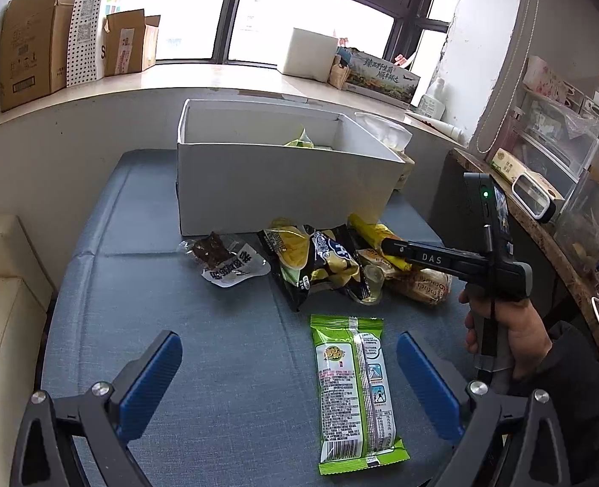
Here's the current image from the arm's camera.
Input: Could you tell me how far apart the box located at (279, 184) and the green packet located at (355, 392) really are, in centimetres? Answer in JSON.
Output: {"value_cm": 22.6}
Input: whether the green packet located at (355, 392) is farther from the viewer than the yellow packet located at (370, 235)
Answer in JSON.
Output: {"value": false}
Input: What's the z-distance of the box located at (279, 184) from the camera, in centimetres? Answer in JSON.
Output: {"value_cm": 28.8}
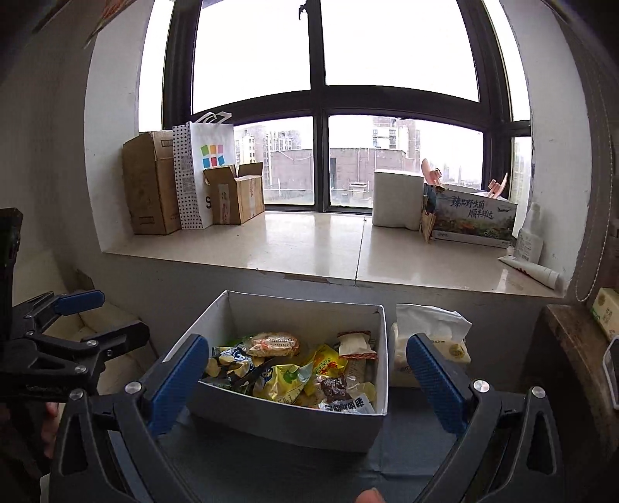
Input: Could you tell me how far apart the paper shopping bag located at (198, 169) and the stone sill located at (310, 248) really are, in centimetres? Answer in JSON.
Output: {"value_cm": 51.2}
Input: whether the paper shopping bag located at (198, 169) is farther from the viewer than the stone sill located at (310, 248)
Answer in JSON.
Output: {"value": true}
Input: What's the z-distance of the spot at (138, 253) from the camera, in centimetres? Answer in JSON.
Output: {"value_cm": 61.8}
